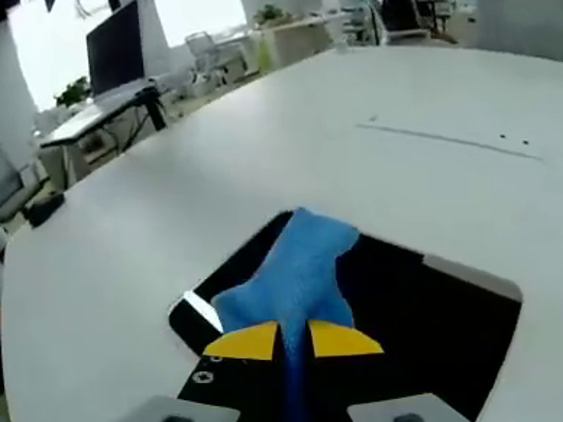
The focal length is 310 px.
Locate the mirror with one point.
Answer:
(433, 311)

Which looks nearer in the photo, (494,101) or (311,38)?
(494,101)

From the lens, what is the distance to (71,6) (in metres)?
2.775

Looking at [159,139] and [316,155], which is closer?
[316,155]

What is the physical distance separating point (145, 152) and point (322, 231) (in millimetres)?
559

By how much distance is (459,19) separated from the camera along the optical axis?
1.780 metres

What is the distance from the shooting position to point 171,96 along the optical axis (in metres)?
4.105

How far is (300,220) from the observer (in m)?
0.149

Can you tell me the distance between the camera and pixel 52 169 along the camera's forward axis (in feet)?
6.326

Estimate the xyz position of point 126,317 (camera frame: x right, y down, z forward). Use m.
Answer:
(-0.140, 0.100, 0.242)

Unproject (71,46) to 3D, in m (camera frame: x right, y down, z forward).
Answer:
(-2.914, -2.206, 3.017)

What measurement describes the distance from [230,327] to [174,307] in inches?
5.07

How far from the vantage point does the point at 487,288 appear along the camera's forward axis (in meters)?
0.171

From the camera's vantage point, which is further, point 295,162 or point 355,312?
point 295,162

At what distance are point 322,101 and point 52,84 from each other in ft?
14.106

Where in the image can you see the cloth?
[293,275]

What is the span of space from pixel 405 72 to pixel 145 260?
62.9cm

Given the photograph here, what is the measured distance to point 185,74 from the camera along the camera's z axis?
4212 millimetres

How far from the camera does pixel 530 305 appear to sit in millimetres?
151
